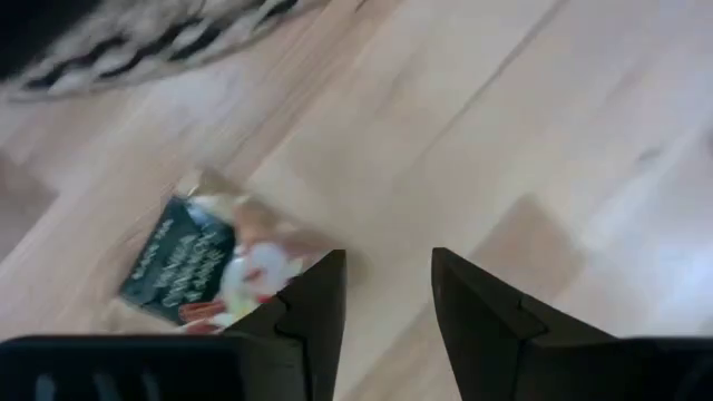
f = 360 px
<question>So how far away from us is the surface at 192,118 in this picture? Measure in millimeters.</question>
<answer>Around 123 millimeters</answer>
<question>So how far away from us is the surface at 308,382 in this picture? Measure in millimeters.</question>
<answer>Around 61 millimeters</answer>
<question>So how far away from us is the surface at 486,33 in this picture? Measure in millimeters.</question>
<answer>Around 133 millimeters</answer>
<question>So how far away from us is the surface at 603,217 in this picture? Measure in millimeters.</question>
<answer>Around 154 millimeters</answer>
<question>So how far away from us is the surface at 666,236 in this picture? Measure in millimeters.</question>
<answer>Around 160 millimeters</answer>
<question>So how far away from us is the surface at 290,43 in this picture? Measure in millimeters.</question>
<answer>Around 124 millimeters</answer>
